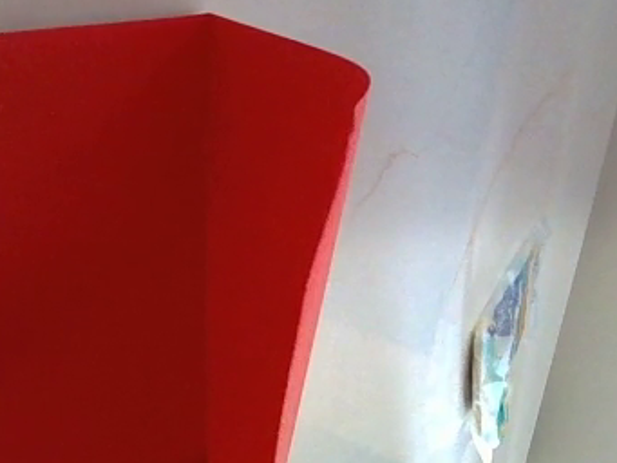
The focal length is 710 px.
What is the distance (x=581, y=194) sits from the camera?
1.756ft

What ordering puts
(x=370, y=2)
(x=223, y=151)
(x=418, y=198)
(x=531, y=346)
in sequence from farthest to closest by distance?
(x=531, y=346) > (x=418, y=198) > (x=370, y=2) > (x=223, y=151)

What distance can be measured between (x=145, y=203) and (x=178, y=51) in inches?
1.08

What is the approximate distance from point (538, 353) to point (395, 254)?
0.330 metres

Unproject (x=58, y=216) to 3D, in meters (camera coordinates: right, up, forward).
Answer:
(-0.039, 0.002, 0.110)

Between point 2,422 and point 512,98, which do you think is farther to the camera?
point 512,98

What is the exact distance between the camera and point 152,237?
0.426ft

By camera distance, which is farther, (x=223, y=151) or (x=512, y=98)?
(x=512, y=98)

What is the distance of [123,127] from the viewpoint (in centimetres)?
11.8

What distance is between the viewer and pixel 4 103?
0.320 feet

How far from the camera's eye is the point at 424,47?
8.85 inches

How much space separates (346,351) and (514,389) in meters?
0.293

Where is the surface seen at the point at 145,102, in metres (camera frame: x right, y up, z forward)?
(-0.028, 0.022, 0.121)

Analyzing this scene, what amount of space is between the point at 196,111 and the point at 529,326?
38.1 centimetres

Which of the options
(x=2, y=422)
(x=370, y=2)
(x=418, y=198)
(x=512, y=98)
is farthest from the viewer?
(x=512, y=98)

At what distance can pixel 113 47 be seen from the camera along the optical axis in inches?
4.46

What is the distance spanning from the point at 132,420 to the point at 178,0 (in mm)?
79

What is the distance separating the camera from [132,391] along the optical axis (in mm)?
135

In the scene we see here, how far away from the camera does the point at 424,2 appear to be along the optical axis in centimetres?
21.7

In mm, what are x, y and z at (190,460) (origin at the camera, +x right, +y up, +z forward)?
(-27, -52, 157)

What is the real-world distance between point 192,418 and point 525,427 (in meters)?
0.474

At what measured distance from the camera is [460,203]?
292 mm

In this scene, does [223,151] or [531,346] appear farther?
[531,346]
